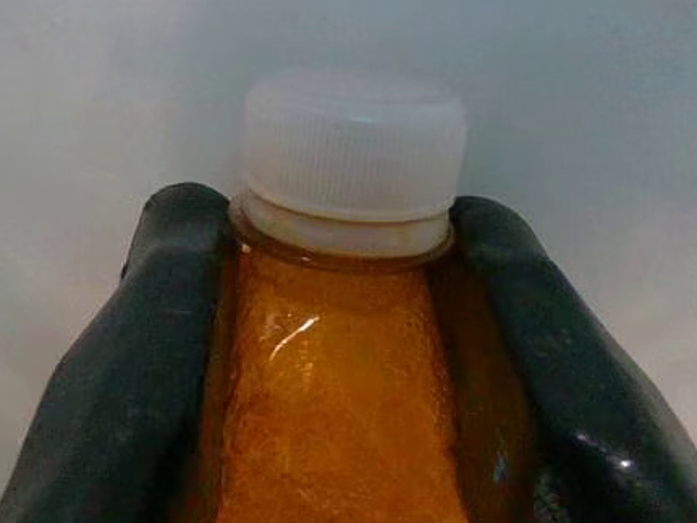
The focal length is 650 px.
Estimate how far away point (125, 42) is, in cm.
9.7
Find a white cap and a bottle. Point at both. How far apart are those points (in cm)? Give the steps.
White cap: pixel (356, 146), depth ≈ 7.6 cm
Bottle: pixel (337, 486), depth ≈ 7.8 cm
Difference in the image plane ≈ 4.1 cm
Depth difference = 7.8 − 7.6 = 0.2 cm
Total distance = √(difference in the image plane² + depth difference²) = √(4.1² + 0.2²) = 4.1 cm
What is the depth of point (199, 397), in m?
0.060
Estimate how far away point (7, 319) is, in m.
0.118
